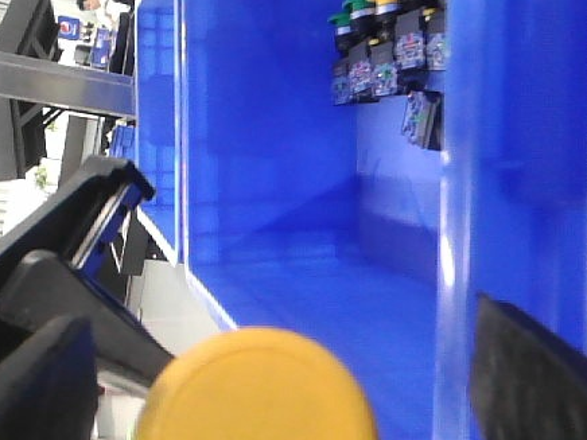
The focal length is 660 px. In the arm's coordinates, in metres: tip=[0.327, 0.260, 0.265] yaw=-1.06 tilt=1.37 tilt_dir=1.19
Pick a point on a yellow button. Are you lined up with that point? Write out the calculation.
Yellow button: at (256, 424)
Spot straight below the gripper: (282, 358)
Offset right in the image ~ 0.016 m (measured in the arm's xy plane; from this camera angle, the point appears left of the landing spot)
Offset up in the image ~ -0.015 m
Image right, in the arm's axes = (cos(yaw), sin(yaw)) = (cos(-1.06), sin(-1.06)) = (0.489, -0.872)
Image up, in the arm's axes = (-sin(yaw), cos(yaw)) = (0.872, 0.489)
Move = offset right * image right + offset up * image up = 0.016 * (0.489, -0.872) + (-0.015) * (0.872, 0.489) = (-0.005, -0.021) m
Goal = tip + move = (0.327, 0.260) + (-0.005, -0.021) = (0.322, 0.239) m
Distance to move = sqrt((-0.005)**2 + (-0.021)**2) = 0.022 m
Lined up (within 0.02 m)? 0.022 >= 0.02, so no
